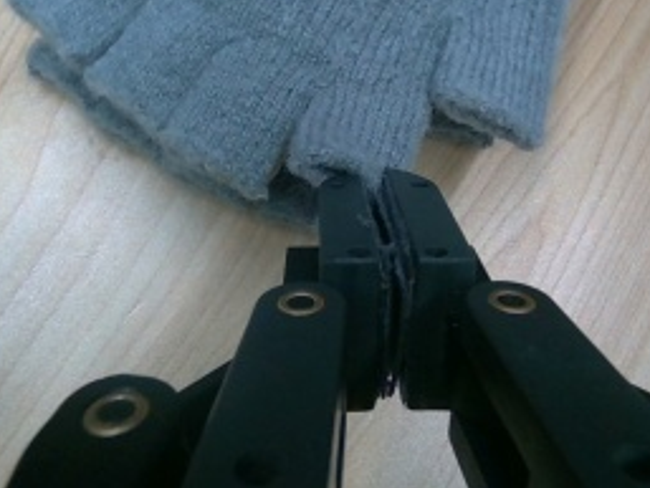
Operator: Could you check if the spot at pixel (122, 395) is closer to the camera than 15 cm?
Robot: Yes.
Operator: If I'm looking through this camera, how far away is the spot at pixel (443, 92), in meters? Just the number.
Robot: 0.115
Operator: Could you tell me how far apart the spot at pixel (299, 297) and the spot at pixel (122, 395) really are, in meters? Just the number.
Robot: 0.026
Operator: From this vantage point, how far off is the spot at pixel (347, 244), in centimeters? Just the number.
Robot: 8.5
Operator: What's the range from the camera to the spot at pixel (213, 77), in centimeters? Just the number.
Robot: 12.8
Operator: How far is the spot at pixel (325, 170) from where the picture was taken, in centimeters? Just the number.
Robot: 10.5
